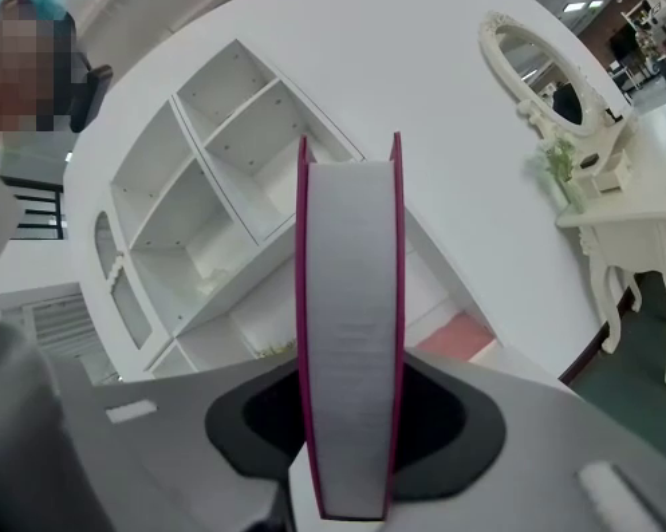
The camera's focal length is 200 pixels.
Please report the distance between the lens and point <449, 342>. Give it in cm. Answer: It's 51.8 centimetres away.
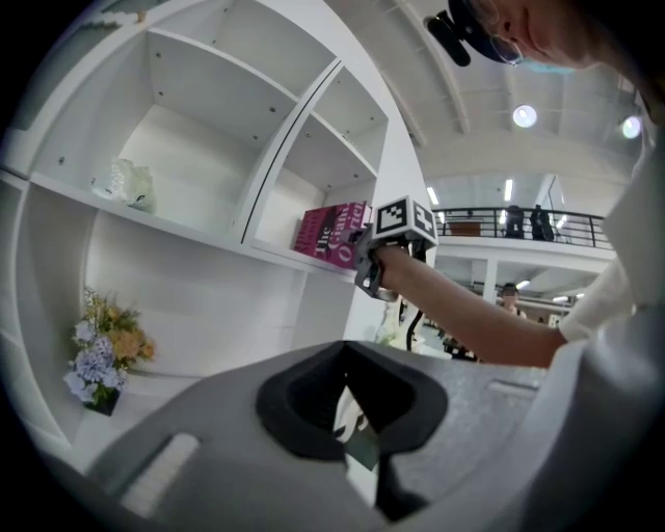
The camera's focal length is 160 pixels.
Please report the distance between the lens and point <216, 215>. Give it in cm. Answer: It's 37.0 centimetres away.
